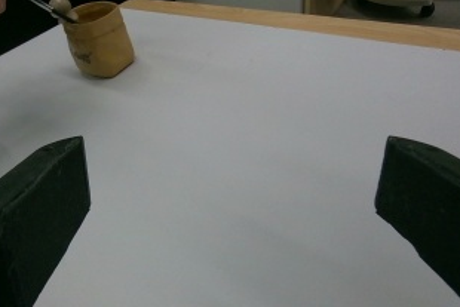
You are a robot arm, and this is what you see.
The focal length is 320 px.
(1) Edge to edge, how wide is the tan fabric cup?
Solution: From the image, the width of the tan fabric cup is estimated at 76 mm.
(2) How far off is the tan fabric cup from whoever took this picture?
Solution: From the viewpoint of this photo, the tan fabric cup is 393 mm away.
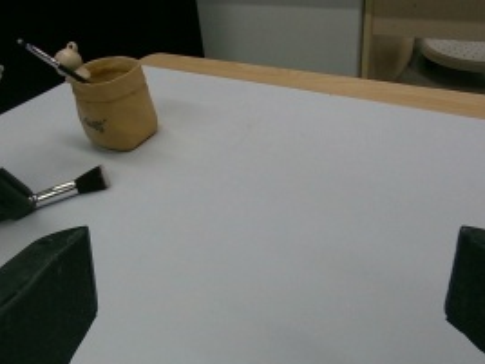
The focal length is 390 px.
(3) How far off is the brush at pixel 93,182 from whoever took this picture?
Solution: From the viewpoint of this photo, the brush at pixel 93,182 is 368 mm away.
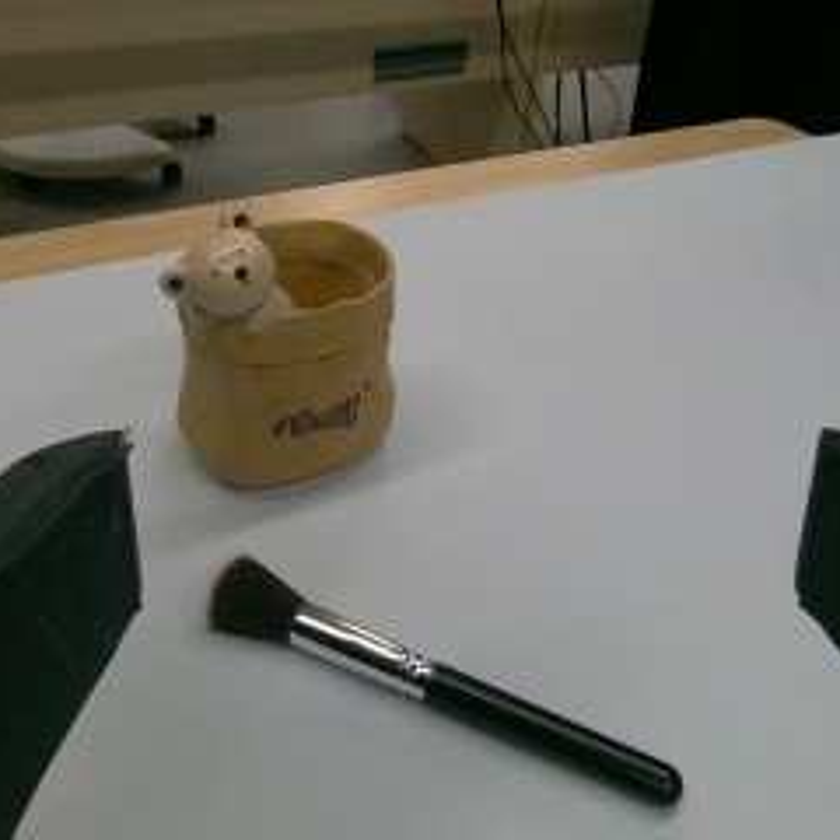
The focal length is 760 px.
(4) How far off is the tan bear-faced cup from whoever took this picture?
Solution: From the viewpoint of this photo, the tan bear-faced cup is 255 mm away.
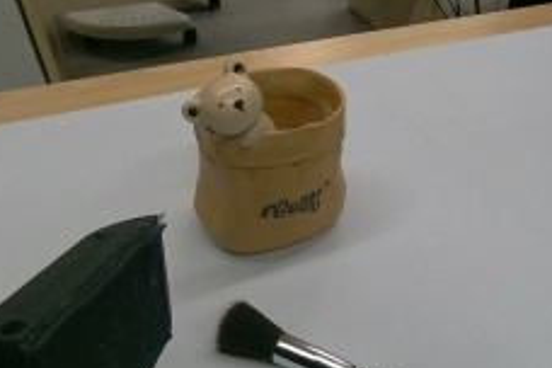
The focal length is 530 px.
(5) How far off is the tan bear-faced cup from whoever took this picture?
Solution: From the viewpoint of this photo, the tan bear-faced cup is 255 mm away.
